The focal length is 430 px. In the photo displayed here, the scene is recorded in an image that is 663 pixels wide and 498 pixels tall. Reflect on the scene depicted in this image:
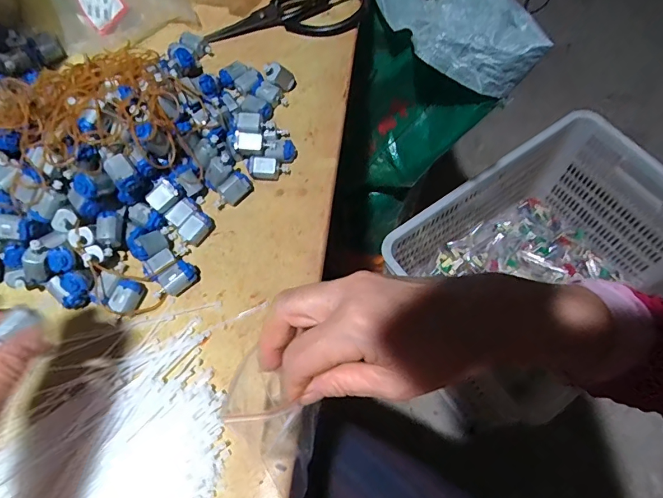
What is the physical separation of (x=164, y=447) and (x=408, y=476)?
0.283 metres

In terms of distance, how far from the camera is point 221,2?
513mm

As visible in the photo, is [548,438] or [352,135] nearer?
[352,135]

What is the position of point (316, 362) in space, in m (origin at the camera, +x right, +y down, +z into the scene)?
(-0.008, 0.058, 0.221)

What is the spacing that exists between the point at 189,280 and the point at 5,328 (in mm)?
126

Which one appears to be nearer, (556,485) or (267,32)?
(267,32)

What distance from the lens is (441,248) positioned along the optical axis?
3.487ft

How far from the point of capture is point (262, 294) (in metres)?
0.353

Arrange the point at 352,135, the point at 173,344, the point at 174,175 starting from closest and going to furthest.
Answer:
the point at 173,344 < the point at 174,175 < the point at 352,135

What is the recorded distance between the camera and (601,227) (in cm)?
108.3

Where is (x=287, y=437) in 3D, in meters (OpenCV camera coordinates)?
(-0.031, 0.131, 0.299)

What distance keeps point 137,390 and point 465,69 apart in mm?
477

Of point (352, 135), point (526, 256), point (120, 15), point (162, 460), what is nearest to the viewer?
point (162, 460)

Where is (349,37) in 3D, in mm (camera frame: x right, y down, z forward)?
(20, -224, 466)

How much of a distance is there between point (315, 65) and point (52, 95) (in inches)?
9.52

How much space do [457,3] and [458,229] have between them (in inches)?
24.52

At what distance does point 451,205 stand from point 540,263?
242mm

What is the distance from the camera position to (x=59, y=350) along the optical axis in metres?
0.341

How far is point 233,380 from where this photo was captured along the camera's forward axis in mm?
322

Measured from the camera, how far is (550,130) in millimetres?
1032

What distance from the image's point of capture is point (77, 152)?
342 mm

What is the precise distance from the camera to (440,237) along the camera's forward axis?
3.423 feet

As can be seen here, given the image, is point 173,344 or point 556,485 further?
point 556,485
